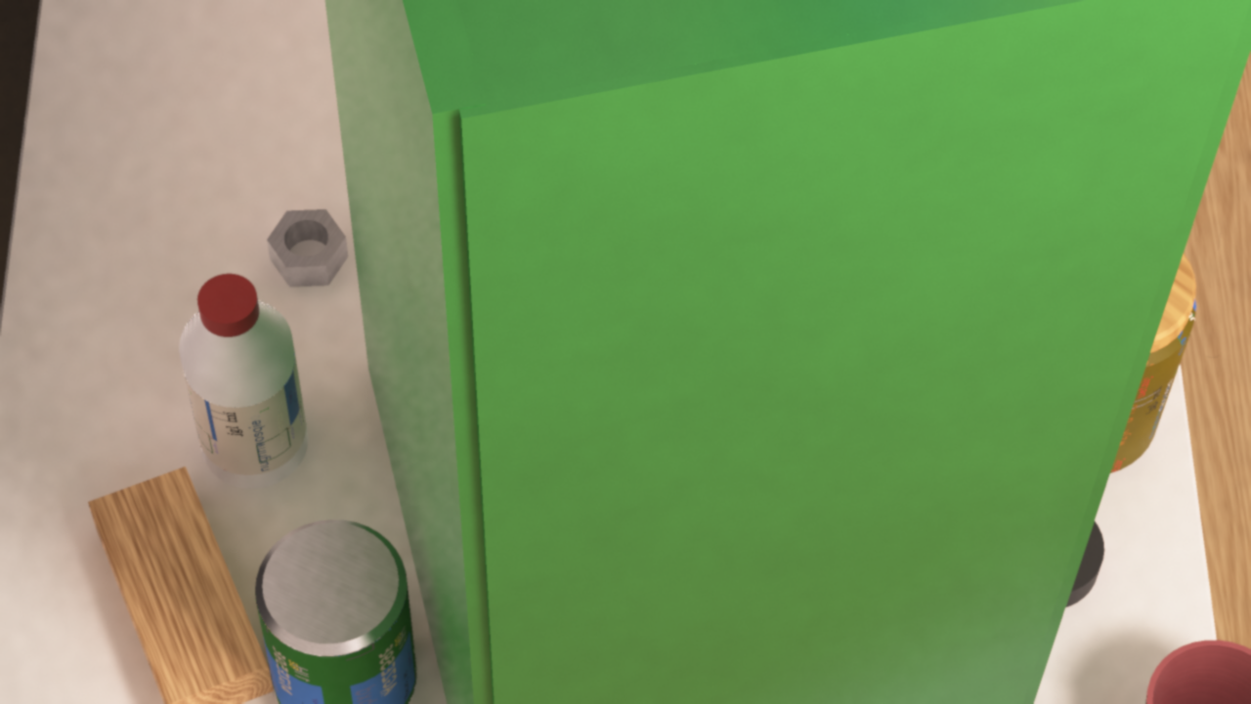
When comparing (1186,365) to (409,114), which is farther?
(1186,365)

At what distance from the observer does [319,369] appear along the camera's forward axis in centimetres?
156.6

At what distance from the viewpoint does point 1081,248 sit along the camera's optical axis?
3.401 ft

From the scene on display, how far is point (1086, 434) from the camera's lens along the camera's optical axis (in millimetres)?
1165

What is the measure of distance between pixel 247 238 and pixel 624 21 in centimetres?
74.7

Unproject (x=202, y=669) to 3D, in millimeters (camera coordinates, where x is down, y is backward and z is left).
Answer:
(161, -1436, 215)

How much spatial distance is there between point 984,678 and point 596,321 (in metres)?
0.438

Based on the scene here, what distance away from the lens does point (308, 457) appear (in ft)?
5.043

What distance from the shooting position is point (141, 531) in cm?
147.7

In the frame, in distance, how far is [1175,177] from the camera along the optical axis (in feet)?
3.315

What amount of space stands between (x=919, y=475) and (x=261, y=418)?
43.7 centimetres

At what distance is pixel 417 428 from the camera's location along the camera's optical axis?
125.0 cm

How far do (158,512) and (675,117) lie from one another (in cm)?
65.4

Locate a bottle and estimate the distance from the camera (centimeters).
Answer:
(243, 385), 143.9 centimeters

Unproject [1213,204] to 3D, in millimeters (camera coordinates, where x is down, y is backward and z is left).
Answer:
(-133, -2550, -530)

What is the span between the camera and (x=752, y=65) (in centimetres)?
89.0

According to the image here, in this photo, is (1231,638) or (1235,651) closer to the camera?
(1235,651)

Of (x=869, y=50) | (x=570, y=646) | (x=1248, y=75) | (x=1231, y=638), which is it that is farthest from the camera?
(x=1248, y=75)

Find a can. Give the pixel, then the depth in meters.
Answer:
(336, 617), 1.365 meters
